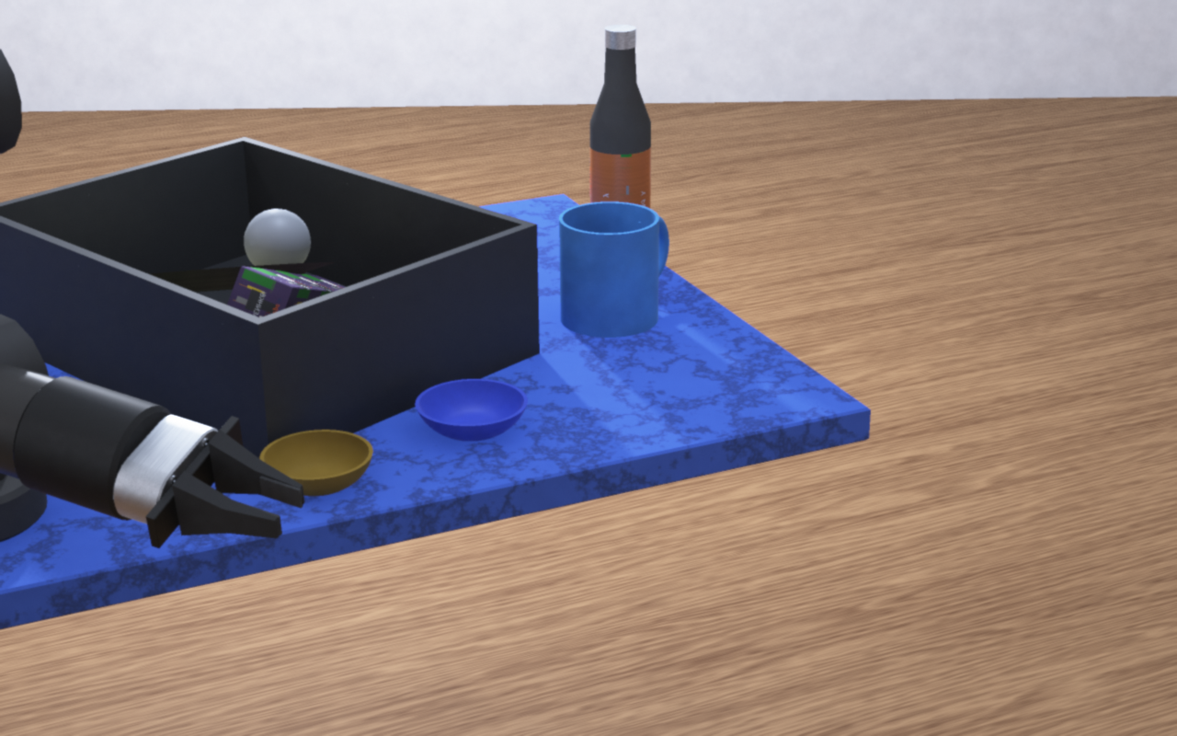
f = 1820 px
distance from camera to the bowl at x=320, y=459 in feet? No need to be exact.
5
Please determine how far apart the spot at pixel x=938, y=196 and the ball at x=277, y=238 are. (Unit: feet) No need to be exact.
9
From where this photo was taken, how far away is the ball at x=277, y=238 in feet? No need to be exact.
5
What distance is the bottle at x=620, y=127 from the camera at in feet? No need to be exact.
6
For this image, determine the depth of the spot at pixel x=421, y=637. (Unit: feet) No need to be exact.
8
